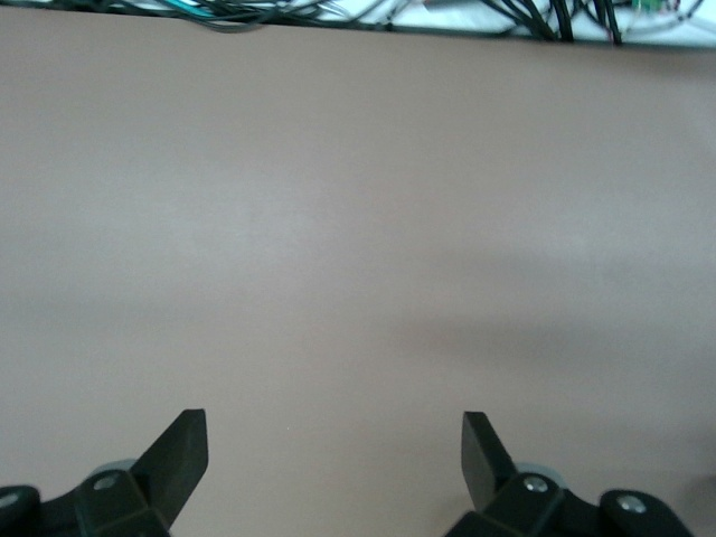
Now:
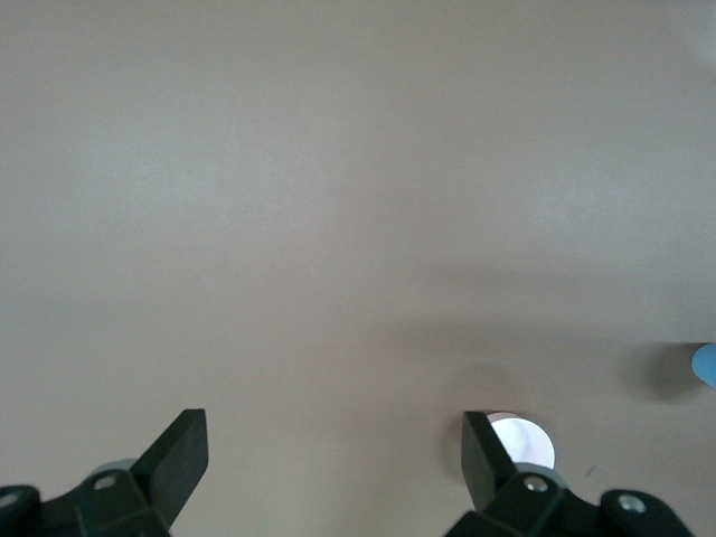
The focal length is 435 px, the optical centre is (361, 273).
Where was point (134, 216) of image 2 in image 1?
[81, 326]
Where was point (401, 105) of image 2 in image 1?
[375, 205]
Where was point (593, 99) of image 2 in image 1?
[595, 195]
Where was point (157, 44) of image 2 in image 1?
[107, 141]
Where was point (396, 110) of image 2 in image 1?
[370, 210]
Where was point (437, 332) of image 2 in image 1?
[419, 459]
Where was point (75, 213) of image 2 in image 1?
[16, 322]
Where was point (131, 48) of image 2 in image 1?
[80, 146]
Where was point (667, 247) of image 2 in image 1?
[688, 363]
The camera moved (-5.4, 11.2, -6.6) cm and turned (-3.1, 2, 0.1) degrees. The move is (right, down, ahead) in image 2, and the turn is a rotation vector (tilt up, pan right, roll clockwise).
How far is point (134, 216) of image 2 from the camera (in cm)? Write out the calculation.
In image 1: (81, 326)
Lens distortion: small
With the camera's turn undone = (81, 326) rotated by (3.1, -2, -0.1) degrees = (61, 304)
Disparity in y = 304 - 216 = 88 px
Pixels from centre = 304 - 273 = 31 px
Depth = (focal length · move down - pixels from centre · move ahead) / disparity = (435 · 11.2 - 31 · (-6.6)) / 88 = (4872 - (-204.6)) / 88 = 5076.6 / 88 = 57.7 cm
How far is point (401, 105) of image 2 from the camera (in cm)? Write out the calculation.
In image 1: (375, 205)
Lens distortion: small
With the camera's turn undone = (375, 205) rotated by (3.1, -2, -0.1) degrees = (360, 181)
Disparity in y = 181 - 105 = 76 px
Pixels from centre = 181 - 273 = -92 px
Depth = (focal length · move down - pixels from centre · move ahead) / disparity = (435 · 11.2 - (-92) · (-6.6)) / 76 = (4872 - 607.2) / 76 = 4264.8 / 76 = 56.1 cm
